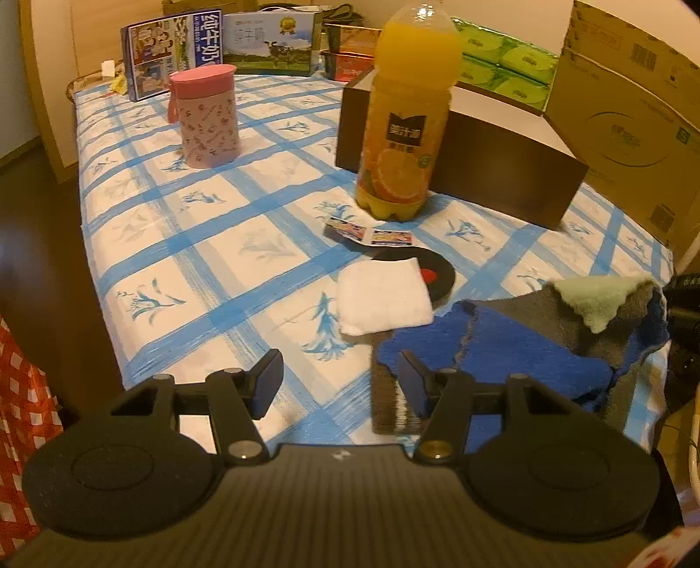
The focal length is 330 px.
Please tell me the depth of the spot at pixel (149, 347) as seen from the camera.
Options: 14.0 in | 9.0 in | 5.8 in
9.0 in

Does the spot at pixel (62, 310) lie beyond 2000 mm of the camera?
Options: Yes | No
No

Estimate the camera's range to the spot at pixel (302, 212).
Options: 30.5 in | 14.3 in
14.3 in

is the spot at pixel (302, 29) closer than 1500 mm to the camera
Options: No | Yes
Yes

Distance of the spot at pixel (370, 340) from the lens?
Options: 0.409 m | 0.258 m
0.258 m

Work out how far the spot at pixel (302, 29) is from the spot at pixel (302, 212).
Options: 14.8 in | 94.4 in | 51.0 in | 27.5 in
27.5 in

